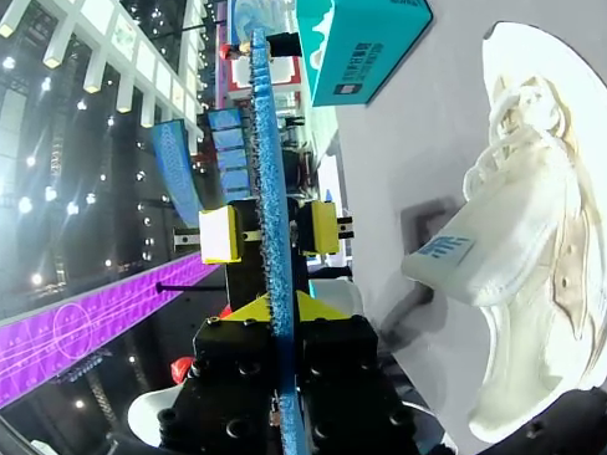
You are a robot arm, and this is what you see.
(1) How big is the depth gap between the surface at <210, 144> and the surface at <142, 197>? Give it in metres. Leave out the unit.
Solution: 1.00
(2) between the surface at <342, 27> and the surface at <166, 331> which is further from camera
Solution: surface at <166, 331>
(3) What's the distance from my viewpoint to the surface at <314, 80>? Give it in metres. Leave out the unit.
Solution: 0.57
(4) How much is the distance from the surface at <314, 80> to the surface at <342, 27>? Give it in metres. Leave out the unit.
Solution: 0.32
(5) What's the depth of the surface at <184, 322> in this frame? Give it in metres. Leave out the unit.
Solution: 6.73
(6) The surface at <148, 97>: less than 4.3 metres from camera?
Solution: No.
